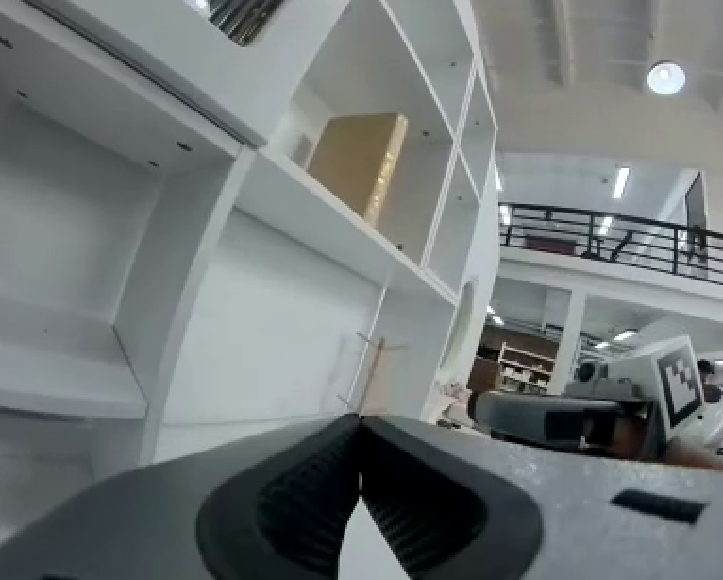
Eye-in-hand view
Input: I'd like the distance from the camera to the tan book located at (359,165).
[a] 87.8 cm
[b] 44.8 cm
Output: b
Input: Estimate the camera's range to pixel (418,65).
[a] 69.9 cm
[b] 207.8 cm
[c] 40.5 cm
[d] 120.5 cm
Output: c
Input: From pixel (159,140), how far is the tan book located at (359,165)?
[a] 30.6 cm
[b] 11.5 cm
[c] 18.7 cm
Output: a
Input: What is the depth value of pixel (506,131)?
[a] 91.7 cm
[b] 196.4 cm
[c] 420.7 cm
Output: c
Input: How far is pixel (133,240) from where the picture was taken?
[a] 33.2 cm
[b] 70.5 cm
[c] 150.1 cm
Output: a
